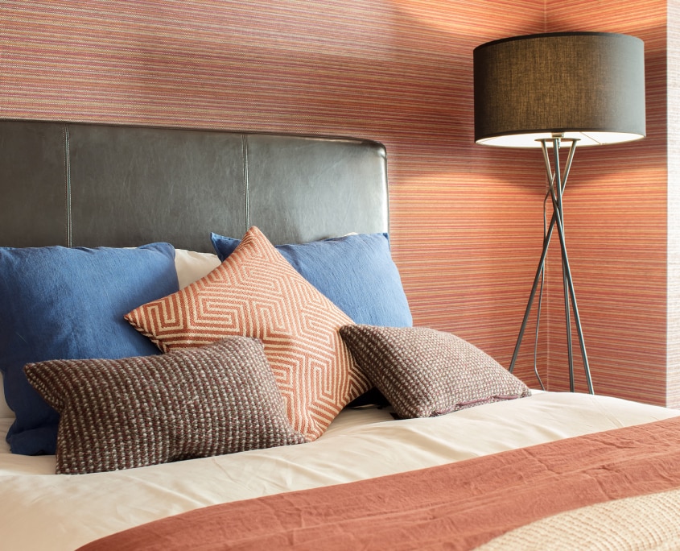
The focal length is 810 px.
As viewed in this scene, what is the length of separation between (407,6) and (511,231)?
1.05 meters

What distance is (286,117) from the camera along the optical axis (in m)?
2.88

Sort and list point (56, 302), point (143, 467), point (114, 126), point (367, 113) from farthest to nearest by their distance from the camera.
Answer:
point (367, 113) > point (114, 126) > point (56, 302) > point (143, 467)

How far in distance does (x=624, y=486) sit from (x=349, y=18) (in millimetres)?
2204

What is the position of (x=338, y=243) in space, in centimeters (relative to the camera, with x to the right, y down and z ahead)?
(0, -9, 239)

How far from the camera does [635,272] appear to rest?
3258 mm

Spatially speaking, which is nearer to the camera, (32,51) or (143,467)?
(143,467)

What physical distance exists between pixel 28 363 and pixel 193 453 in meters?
0.44

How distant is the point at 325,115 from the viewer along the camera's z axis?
2961 millimetres

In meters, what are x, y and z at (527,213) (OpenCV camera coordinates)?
(0.82, -0.27, 3.54)

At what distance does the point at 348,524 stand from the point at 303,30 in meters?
2.19

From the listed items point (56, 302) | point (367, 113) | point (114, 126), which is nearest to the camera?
point (56, 302)

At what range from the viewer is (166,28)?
2.64 metres

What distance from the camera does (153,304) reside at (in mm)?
1844

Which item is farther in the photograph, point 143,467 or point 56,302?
point 56,302

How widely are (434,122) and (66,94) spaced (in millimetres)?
1431

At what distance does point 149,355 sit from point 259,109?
1280 millimetres

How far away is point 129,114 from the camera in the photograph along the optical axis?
2.59 meters

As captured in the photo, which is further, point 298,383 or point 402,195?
point 402,195

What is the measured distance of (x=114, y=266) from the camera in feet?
6.40

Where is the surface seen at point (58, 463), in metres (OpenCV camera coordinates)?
(-0.53, 0.35, 1.51)

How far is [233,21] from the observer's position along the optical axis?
2.77 metres

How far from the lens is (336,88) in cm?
298
